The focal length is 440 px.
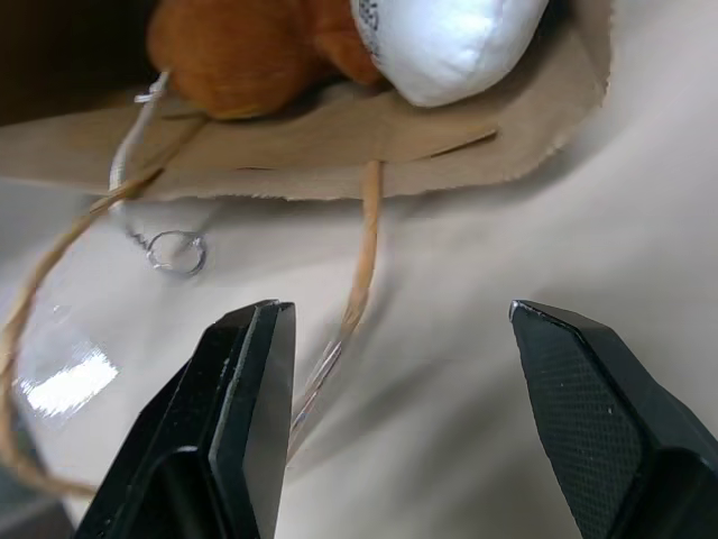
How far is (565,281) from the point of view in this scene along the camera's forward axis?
12.3 centimetres

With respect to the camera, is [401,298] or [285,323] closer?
[285,323]

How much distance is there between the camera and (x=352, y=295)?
0.138 m

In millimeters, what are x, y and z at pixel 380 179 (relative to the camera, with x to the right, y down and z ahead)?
(9, -30, 146)

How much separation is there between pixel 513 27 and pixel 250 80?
92 mm

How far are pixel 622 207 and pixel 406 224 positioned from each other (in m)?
0.064

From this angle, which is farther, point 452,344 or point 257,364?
point 452,344

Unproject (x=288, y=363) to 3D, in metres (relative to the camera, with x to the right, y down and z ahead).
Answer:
(-0.014, 0.020, 0.093)

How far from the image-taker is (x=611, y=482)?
6.4 centimetres

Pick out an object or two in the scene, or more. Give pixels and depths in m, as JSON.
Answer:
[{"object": "toys", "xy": [448, 39], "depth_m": 0.121}]

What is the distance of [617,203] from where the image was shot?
0.428ft

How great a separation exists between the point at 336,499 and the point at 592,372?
0.238 ft

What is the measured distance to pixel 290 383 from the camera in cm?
9.3

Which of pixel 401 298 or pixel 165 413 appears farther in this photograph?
pixel 401 298

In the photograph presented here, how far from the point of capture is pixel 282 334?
0.087 m

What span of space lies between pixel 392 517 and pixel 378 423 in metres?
0.022

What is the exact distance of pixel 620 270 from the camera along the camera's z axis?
0.397 feet

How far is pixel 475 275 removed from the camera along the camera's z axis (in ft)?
0.432
